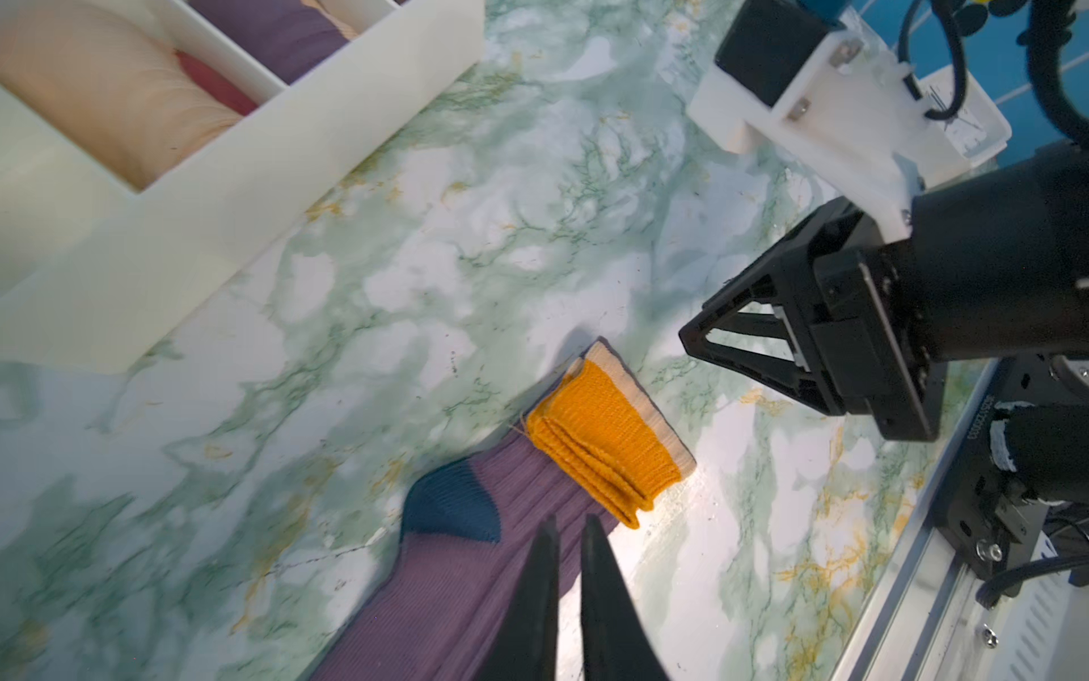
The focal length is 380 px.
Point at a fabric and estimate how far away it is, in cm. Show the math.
Pixel: (599, 427)
Edges: (559, 384), (666, 487)
Size in the image = sqrt((666 - 559)**2 + (487 - 384)**2) = 149 px
Real size ~ 7.9 cm
Distance from the camera = focal length * real size / size in the image = 380 * 7.9 / 149 = 20.1 cm
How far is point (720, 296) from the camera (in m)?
0.184
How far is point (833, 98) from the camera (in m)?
0.134
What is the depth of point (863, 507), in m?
0.263
